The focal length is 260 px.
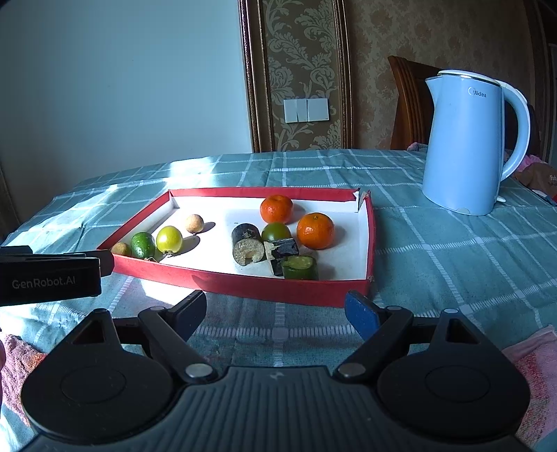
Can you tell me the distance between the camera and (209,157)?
2.333 feet

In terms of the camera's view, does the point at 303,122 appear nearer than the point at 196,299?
No

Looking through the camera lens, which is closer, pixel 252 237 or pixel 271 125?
pixel 252 237

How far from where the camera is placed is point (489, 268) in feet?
0.758

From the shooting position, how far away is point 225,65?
790 millimetres

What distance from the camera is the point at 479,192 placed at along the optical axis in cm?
32.3

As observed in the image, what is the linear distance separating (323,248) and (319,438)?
267mm

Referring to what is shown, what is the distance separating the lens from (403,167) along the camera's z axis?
553mm

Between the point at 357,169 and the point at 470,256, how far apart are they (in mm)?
337

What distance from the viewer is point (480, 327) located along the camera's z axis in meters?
0.170

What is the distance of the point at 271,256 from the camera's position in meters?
0.246

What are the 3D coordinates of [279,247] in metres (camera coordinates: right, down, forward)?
(0.003, 0.015, 0.250)

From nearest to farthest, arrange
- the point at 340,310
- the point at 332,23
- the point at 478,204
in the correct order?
the point at 340,310, the point at 478,204, the point at 332,23

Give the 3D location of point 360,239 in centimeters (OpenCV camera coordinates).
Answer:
(10.2, 0.9, 30.5)

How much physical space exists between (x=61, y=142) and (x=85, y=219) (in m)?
0.687

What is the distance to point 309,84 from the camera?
0.846 meters

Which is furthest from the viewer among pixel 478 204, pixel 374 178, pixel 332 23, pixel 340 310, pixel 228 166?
pixel 332 23

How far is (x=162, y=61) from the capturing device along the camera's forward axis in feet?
2.410

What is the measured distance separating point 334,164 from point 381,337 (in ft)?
1.767

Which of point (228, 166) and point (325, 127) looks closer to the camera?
point (228, 166)

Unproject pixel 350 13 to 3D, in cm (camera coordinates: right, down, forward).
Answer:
(30.9, -90.7, 76.2)

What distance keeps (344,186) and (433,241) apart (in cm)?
20.6

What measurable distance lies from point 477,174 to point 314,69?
2.432 ft
